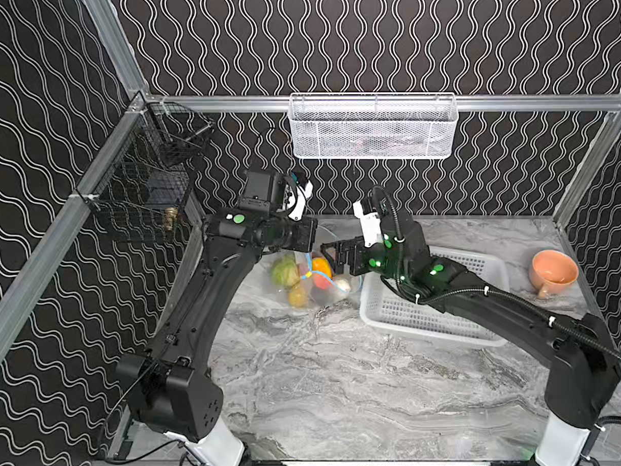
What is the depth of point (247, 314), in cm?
100.8
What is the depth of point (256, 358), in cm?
93.3
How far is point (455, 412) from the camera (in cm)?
85.5
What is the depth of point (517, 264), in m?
1.119
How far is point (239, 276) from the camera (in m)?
0.533
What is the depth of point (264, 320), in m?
0.996
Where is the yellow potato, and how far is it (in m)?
(299, 295), 0.964 m
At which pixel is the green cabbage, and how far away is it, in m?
(286, 270), 1.002 m
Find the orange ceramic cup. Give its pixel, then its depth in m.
(550, 271), 1.065 m
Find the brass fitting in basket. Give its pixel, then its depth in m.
(170, 212), 0.829 m
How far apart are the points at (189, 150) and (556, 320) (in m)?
0.877
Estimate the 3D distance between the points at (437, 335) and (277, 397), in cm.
39.3
